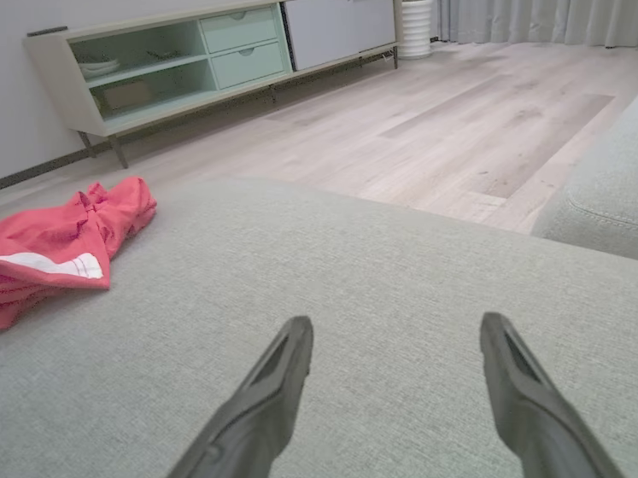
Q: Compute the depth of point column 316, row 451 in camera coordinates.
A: About 19.6 centimetres.
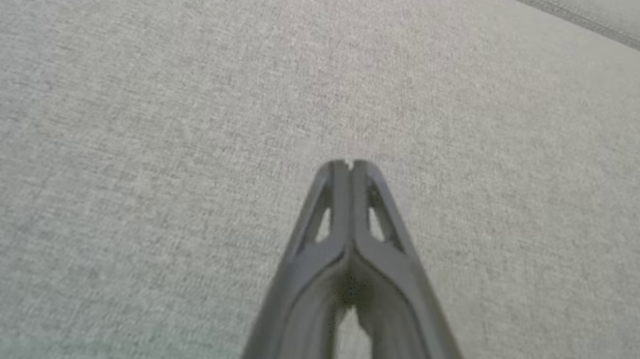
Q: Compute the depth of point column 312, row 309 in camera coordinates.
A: About 7.2 centimetres.
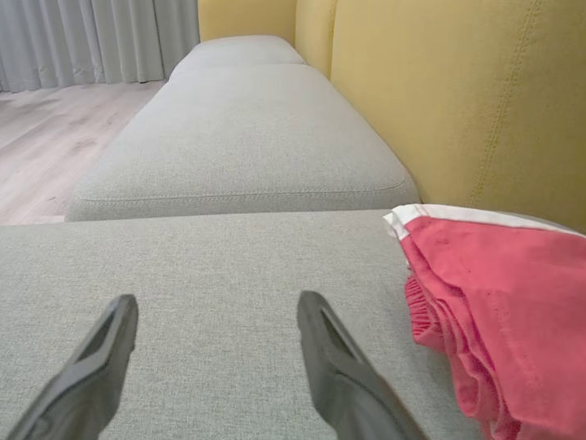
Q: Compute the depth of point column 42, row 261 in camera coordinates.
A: About 33.0 centimetres.
